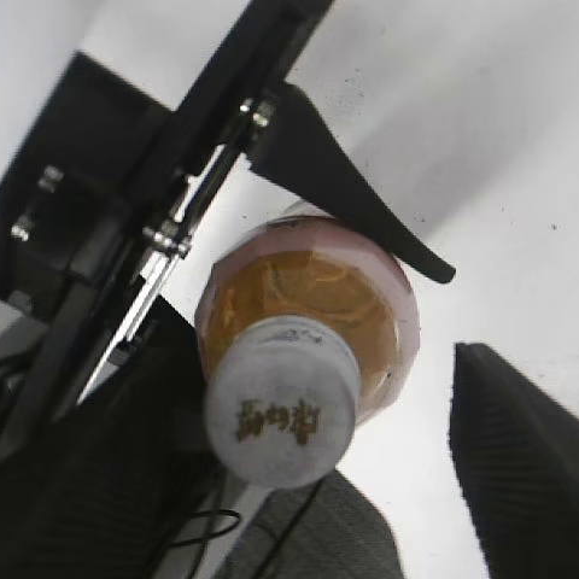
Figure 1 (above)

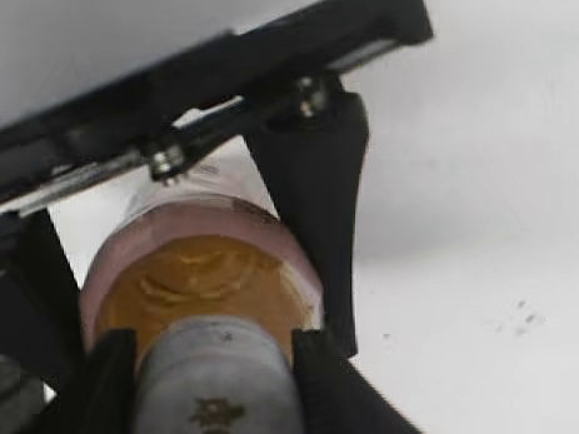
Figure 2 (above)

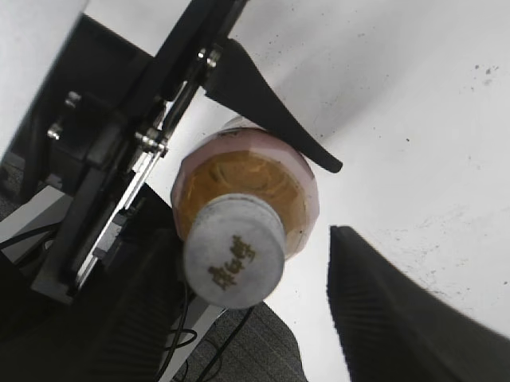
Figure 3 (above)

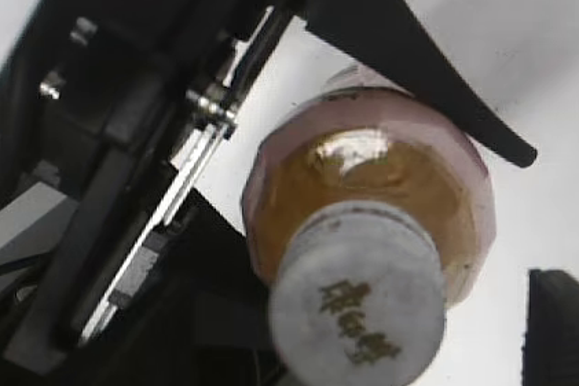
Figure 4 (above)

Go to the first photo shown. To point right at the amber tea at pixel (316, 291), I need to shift 0.001 metres to the right and 0.009 metres up.
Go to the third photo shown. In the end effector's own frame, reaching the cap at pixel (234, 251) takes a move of 0.005 metres to the left, 0.009 metres up and 0.009 metres back.
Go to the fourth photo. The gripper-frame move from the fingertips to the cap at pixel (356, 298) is 0.001 metres to the left, 0.010 metres up and 0.007 metres back.
